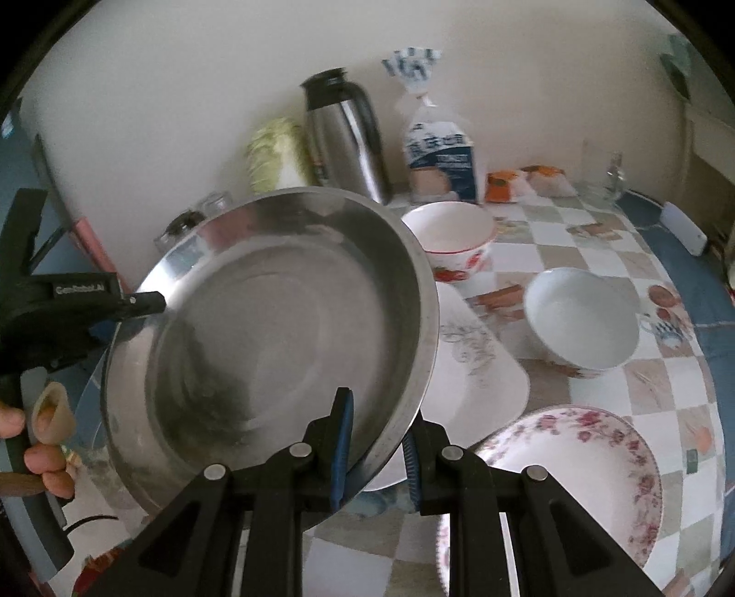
Can you tell if the point at (481,133) is more than 200 mm away from the camera? Answer yes or no.
=> yes
Can you tell if the point at (159,401) is more than 80 mm away from the camera? Answer yes or no.
=> yes
Can you tell if the point at (214,392) is more than 310 mm away from the camera? Answer yes or no.
=> no
Can you tell if the point at (556,276) is more than 100 mm away from the camera? Answer yes or no.
=> yes
Can you tell if the point at (284,136) is more than 800 mm away from the camera? Answer yes or no.
=> no
Can you tell if the point at (556,331) is more than 290 mm away from the camera? Answer yes or no.
=> no
Estimate depth: the point at (524,482).
=> 61 mm
